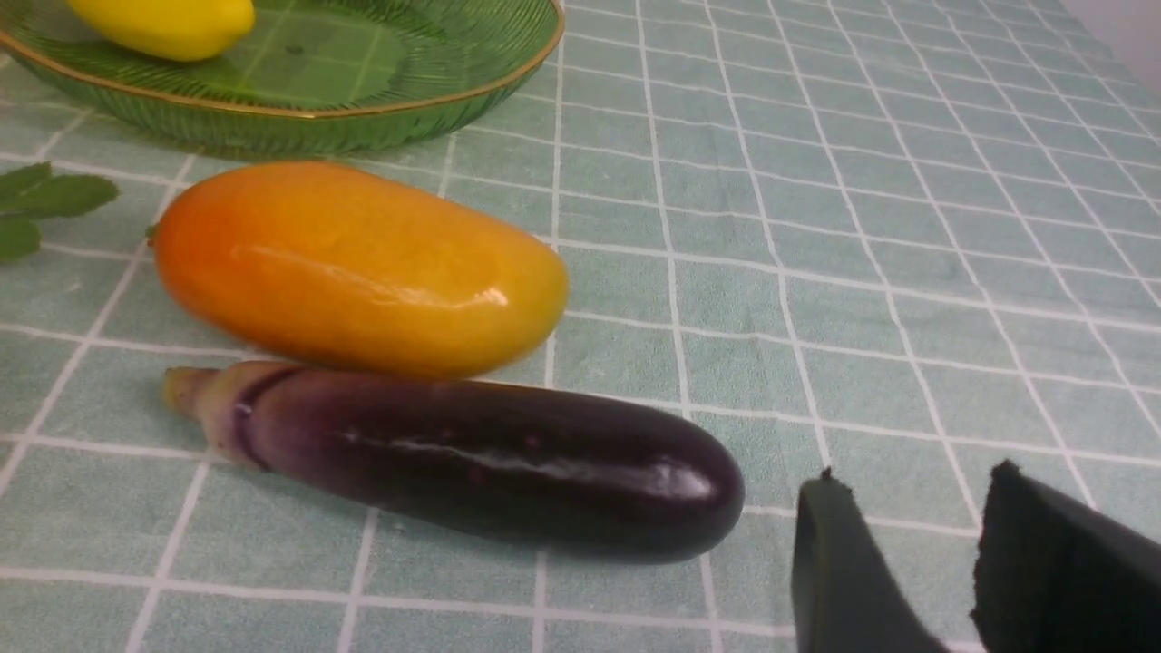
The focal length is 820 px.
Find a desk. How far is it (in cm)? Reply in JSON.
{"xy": [862, 227], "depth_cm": 38.0}
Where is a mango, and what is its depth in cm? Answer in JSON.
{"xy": [362, 268], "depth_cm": 22.8}
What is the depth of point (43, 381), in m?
0.241
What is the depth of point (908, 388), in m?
0.306
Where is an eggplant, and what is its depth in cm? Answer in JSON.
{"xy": [473, 472], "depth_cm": 19.9}
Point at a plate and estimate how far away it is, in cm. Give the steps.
Location: (381, 114)
Edge pixels: (41, 79), (529, 79)
Apparent size = 529 − 41 = 488 px
Real size ≈ 18.6 cm
Depth = focal length × real size / apparent size = 820 × 18.6 / 488 = 31.3 cm
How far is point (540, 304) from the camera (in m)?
0.250
